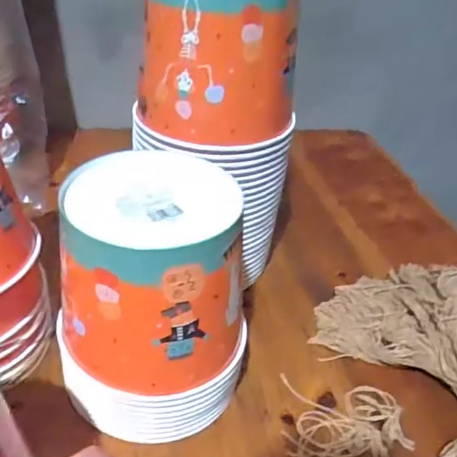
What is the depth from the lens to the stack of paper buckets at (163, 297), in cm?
42.0
